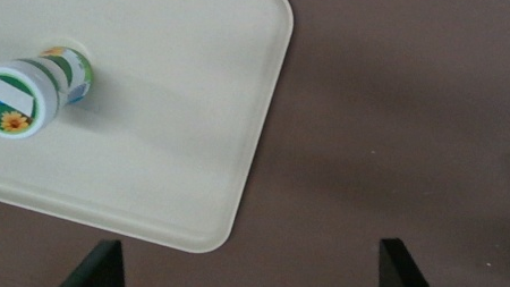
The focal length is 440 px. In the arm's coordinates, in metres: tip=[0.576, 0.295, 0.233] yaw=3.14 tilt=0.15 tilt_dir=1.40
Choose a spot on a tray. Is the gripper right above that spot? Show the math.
Tray: pixel (183, 38)
Where the gripper would land: (276, 78)
Gap right in the image ≈ -0.081 m
Gap up in the image ≈ 0.038 m
Image right, in the arm's axes = (cos(yaw), sin(yaw)) = (cos(3.14), sin(3.14)) = (-1.000, 0.002)
Image up, in the arm's axes = (-sin(yaw), cos(yaw)) = (-0.002, -1.000)
Move = gap right * image right + gap up * image up = -0.081 * (-1.000, 0.002) + 0.038 * (-0.002, -1.000) = (0.081, -0.038) m
Target = tip + move = (0.576, 0.295) + (0.081, -0.038) = (0.657, 0.257) m
Distance to move = sqrt(0.081^2 + (-0.038)^2) = 0.089 m
Lined up (within 0.02 m)? 0.089 >= 0.02, so no
